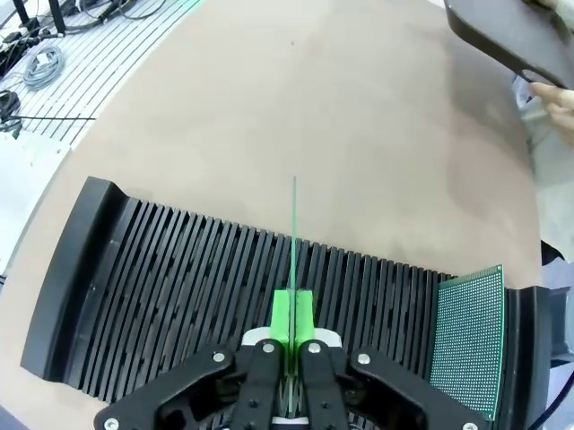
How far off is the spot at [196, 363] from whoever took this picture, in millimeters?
92 millimeters.
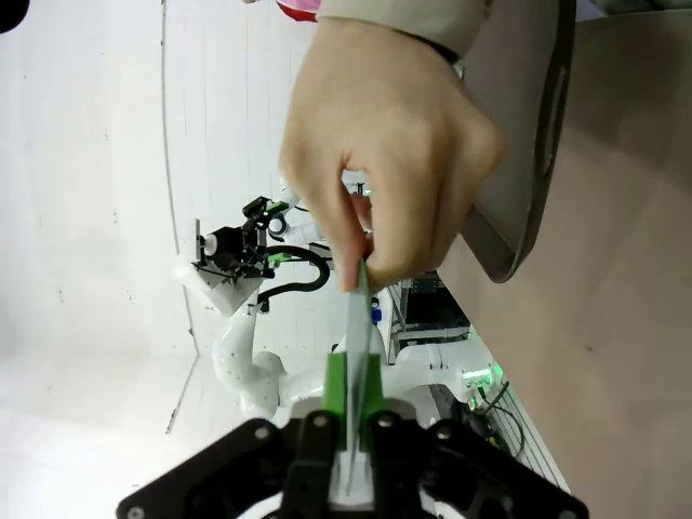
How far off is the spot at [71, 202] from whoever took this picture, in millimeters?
2915 millimeters.
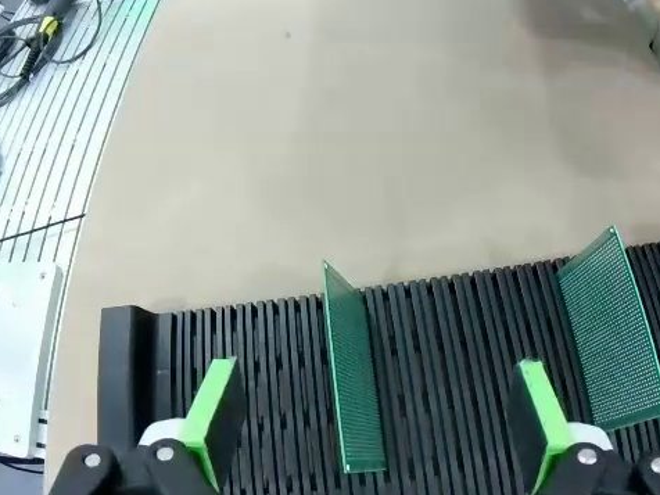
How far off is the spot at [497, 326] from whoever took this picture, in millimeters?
332 millimeters.
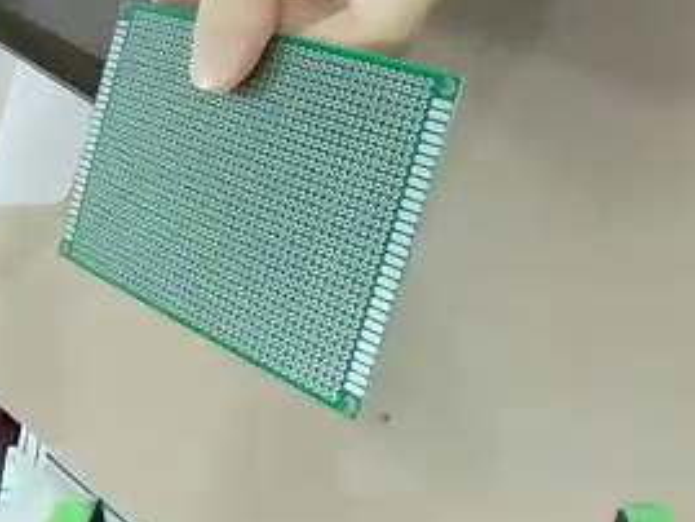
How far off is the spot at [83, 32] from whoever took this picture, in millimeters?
524 millimeters.
